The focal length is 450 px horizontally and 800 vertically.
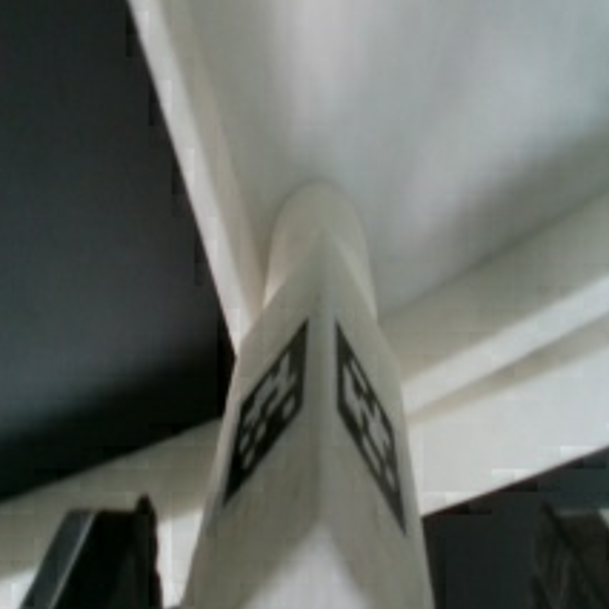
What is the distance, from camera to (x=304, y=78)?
0.139 meters

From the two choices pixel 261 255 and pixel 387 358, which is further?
pixel 261 255

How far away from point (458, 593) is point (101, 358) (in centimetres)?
15.5

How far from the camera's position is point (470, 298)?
14.7 cm

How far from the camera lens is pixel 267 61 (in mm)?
138

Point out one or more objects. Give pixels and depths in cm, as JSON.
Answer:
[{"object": "white tabletop", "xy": [418, 132], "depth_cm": 14.3}]

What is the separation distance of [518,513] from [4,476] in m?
0.206

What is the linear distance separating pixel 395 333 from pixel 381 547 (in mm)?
85

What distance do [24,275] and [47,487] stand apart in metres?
0.052

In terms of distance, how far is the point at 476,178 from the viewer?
14.6cm

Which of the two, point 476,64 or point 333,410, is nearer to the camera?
point 333,410

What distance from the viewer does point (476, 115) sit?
0.141 meters

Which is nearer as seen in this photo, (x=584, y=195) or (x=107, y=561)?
(x=107, y=561)

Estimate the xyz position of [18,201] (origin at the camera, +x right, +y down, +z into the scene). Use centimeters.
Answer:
(-9.6, -1.9, 15.4)

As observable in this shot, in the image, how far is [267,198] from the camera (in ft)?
0.487

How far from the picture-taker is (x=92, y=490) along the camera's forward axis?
0.173 meters

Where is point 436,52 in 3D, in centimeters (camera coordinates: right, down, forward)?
(4.0, -4.3, 13.7)

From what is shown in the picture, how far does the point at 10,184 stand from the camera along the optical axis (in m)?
0.152
